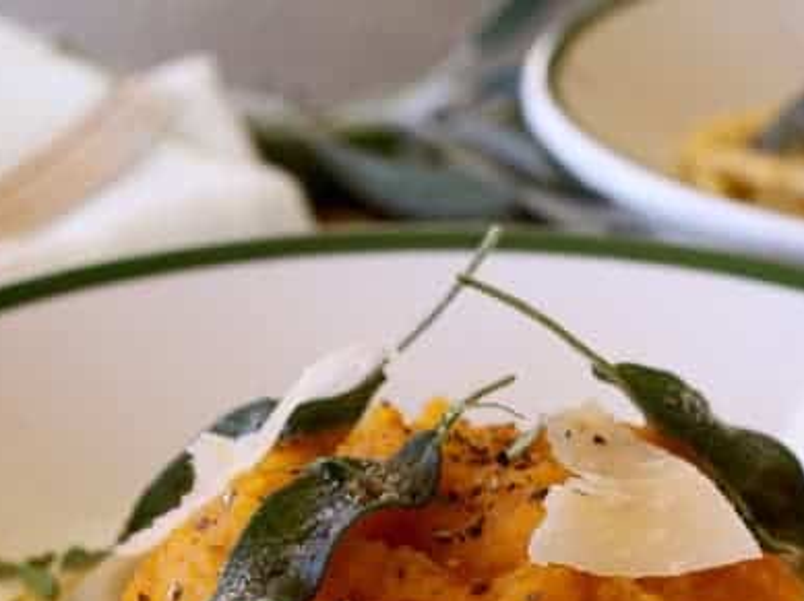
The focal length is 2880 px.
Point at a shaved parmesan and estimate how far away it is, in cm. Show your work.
Location: (257, 443)
Edges: (118, 554), (377, 345)
Apparent size = sqrt((377 - 118)^2 + (554 - 345)^2) = 333 px
Actual size ≈ 5.1 cm
Depth = focal length * actual size / apparent size = 2880 * 5.1 / 333 = 44.1 cm
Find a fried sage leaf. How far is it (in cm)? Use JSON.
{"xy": [714, 447], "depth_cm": 43.4}
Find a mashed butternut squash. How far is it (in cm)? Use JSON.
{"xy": [457, 585], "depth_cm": 40.2}
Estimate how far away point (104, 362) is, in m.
0.541
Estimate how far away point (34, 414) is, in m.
0.534
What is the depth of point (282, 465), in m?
0.430
